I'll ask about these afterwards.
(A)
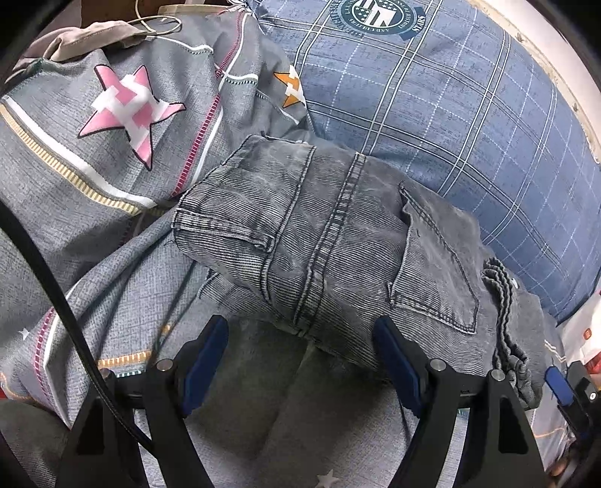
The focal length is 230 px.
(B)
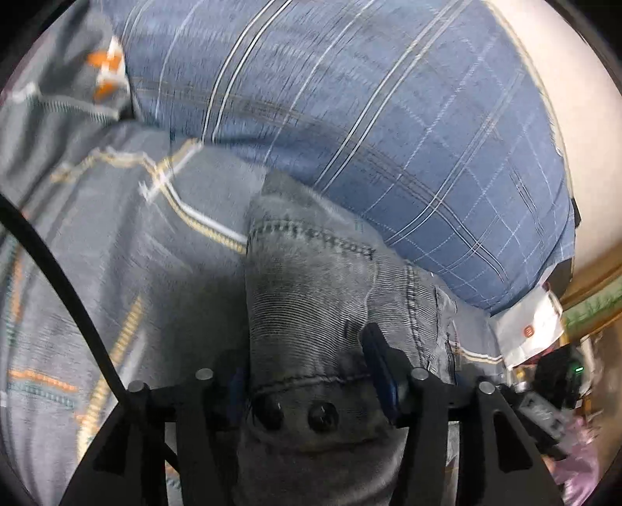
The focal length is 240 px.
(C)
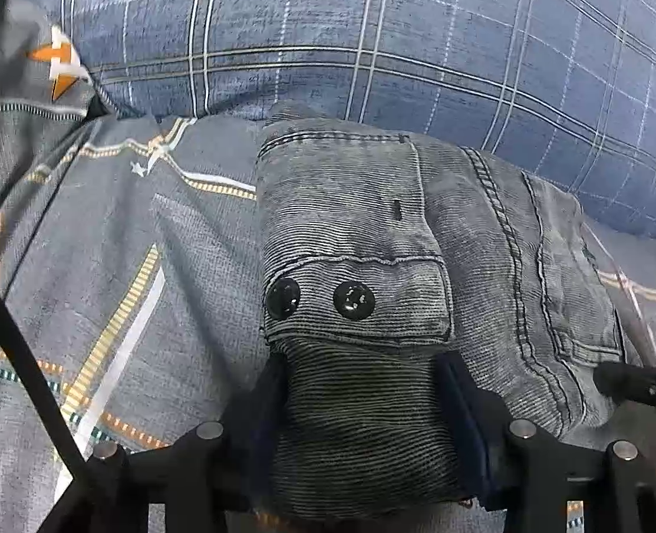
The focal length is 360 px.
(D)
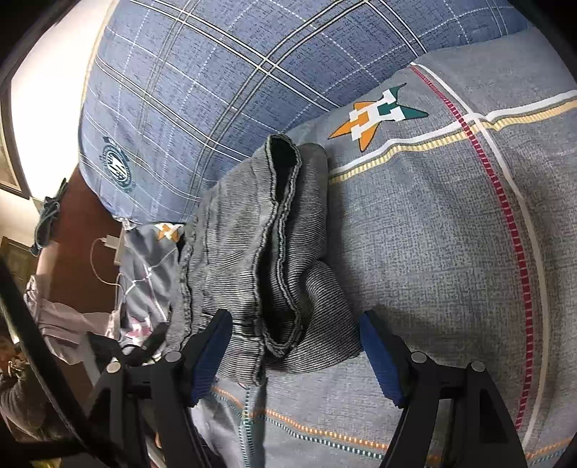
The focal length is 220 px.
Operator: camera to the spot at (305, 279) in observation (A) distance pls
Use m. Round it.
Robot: 0.12 m
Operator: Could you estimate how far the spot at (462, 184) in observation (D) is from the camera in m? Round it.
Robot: 0.09 m
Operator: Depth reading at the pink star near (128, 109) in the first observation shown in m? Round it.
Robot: 0.10 m
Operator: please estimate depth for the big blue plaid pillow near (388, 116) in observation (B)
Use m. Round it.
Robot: 0.22 m
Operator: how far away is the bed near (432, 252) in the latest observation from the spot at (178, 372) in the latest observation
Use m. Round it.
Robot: 0.13 m
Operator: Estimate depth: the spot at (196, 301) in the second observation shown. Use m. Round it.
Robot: 0.14 m
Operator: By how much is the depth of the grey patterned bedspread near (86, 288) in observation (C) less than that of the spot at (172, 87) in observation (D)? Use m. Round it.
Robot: 0.06 m
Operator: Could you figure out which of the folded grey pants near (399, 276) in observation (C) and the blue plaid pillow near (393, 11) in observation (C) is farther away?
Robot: the blue plaid pillow
